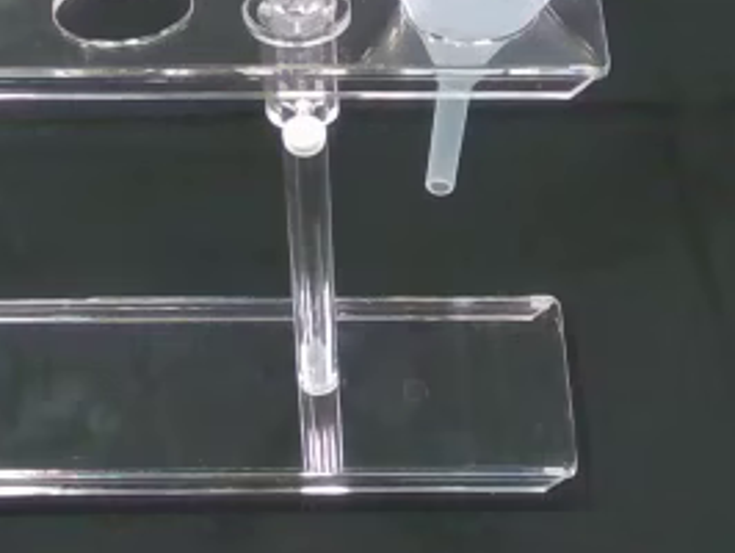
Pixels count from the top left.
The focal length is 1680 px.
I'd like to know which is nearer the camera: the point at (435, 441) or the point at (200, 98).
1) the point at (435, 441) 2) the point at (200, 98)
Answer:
2
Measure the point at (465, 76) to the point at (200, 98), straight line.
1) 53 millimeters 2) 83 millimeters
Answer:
2
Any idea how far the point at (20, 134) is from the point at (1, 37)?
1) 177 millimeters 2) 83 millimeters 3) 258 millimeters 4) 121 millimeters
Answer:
3
